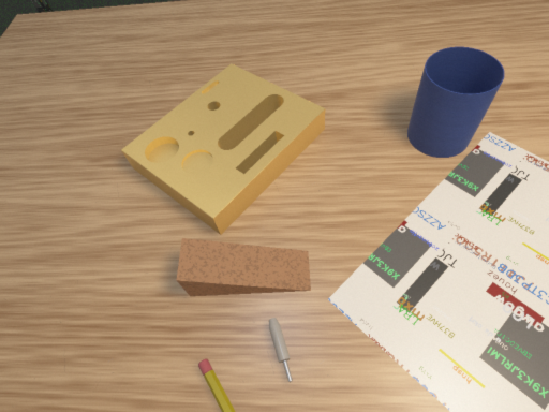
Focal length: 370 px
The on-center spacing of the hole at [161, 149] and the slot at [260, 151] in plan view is 12.0cm.
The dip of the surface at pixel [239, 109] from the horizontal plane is 0 deg.
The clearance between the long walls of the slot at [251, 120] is 2.6cm.
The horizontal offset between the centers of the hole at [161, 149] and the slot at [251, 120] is 11.4cm.
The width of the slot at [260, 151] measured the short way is 1.4cm.
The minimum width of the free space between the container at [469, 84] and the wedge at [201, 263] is 19.1cm.
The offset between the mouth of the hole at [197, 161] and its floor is 0.4cm.
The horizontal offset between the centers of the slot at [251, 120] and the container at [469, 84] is 23.0cm.
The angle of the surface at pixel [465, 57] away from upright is 0 deg.
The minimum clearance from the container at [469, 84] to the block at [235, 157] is 10.3cm.
